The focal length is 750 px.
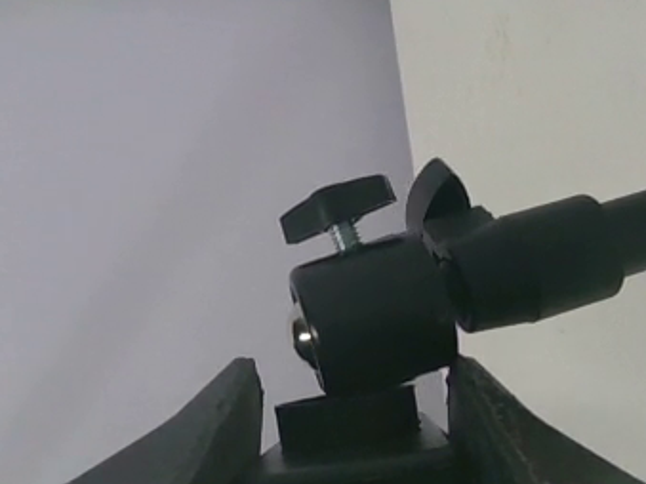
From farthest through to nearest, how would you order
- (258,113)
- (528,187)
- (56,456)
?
(258,113)
(56,456)
(528,187)

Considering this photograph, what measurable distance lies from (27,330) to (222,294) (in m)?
0.199

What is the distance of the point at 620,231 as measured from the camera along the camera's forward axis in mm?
150

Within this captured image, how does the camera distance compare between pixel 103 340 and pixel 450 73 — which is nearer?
pixel 450 73

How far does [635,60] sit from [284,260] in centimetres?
51.8

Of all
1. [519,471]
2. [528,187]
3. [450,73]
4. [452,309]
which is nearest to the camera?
[519,471]

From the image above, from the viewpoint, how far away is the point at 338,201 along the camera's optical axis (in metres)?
0.140

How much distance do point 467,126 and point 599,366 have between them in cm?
24.5

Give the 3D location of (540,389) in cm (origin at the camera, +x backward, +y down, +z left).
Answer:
(-49.8, 10.1, -14.9)

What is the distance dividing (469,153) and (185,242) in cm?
34.5

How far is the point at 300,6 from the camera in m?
0.846

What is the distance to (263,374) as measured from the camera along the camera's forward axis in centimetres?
79.8

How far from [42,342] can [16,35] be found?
1.050ft

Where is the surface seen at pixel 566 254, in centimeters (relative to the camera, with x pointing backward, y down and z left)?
(-14.4, 0.2, -4.8)

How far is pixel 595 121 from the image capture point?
1.260 ft

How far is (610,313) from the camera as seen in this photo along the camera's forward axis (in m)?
0.390

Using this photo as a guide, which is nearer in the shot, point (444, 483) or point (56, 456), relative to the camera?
point (444, 483)

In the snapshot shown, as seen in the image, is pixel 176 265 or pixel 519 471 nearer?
pixel 519 471

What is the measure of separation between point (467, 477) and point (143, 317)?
715 millimetres

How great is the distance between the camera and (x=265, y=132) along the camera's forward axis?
0.827 meters

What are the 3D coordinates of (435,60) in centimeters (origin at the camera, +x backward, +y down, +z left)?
(-64.9, -15.7, -9.8)

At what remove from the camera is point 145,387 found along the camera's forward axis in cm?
78.0

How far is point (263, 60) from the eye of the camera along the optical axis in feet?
2.738
